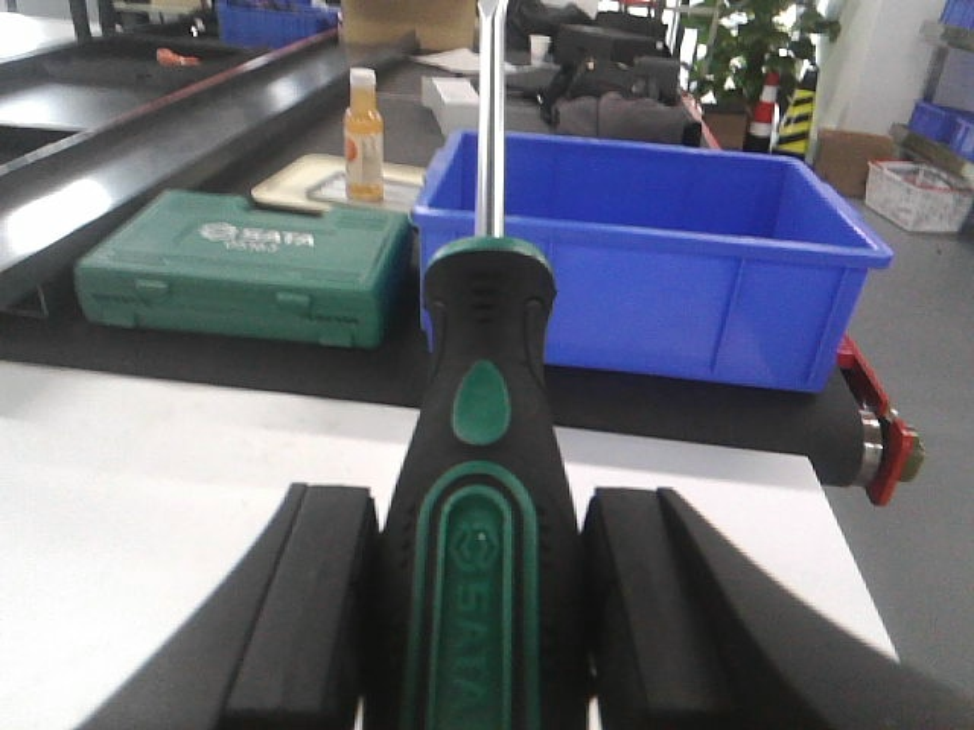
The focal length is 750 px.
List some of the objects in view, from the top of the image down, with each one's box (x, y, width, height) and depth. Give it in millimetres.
- white box: [422, 76, 57, 59], 1659 mm
- blue plastic bin: [414, 132, 478, 259], 760 mm
- beige plastic tray: [251, 154, 174, 59], 1320 mm
- green tool case: [75, 190, 336, 158], 856 mm
- red metal clamp: [837, 335, 87, 171], 780 mm

